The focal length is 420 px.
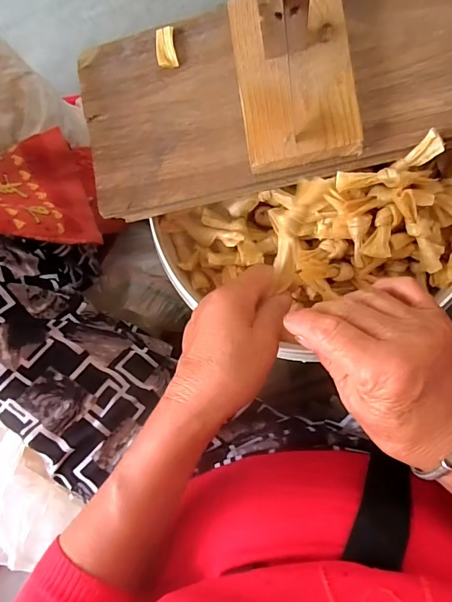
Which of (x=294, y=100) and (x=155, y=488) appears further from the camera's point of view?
(x=294, y=100)

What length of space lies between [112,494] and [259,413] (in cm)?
18.6

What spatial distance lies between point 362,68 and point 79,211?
329 millimetres

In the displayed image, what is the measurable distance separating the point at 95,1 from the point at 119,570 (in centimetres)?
88.3

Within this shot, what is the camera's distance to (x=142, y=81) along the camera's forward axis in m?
0.387

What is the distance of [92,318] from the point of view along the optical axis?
0.436m

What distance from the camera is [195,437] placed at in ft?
0.878

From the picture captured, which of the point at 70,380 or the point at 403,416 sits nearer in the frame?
the point at 403,416

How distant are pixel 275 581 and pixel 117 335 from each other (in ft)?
0.891

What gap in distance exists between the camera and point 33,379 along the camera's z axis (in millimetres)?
377

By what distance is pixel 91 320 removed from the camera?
1.420 feet

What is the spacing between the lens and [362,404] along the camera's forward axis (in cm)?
25.1

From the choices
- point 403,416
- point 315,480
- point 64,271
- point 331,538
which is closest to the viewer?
point 403,416

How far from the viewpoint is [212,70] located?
373mm

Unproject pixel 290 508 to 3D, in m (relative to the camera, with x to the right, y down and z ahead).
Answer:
(0.042, 0.135, 0.274)

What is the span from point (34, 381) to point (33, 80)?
1.229 ft

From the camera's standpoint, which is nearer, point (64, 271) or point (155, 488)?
point (155, 488)

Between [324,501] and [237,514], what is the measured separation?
58mm

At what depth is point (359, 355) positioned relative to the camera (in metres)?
0.235

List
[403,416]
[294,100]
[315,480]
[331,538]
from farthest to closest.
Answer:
1. [294,100]
2. [315,480]
3. [331,538]
4. [403,416]

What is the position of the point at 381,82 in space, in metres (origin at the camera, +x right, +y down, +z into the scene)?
(0.127, -0.179, 0.348)

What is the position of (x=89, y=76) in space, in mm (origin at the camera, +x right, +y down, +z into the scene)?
(-126, -208, 392)

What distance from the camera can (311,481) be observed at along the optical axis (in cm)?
28.6
